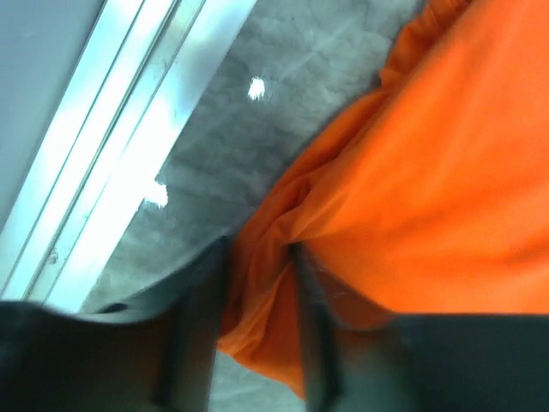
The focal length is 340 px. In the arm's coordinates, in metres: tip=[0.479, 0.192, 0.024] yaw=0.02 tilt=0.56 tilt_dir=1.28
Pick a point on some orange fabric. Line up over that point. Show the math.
Orange fabric: pixel (418, 197)
Going straight down, the gripper lands at: (260, 248)
Offset right in the picture ≈ 0.066 m
Offset up in the picture ≈ 0.024 m
Picture right, in the arm's axes = (cos(yaw), sin(yaw)) = (cos(0.02), sin(0.02)) = (1.000, 0.020)
Picture up, in the arm's axes = (-sin(yaw), cos(yaw)) = (-0.020, 1.000)
Move = offset right × picture right + offset up × picture up = 0.066 × (1.000, 0.020) + 0.024 × (-0.020, 1.000) = (0.066, 0.025) m
Goal = tip + move = (0.479, 0.192) + (0.066, 0.025) = (0.545, 0.217) m
Distance to move = √(0.066² + 0.025²) = 0.071 m
Already lined up (within 0.02 m)? 0.071 ≥ 0.02, so no
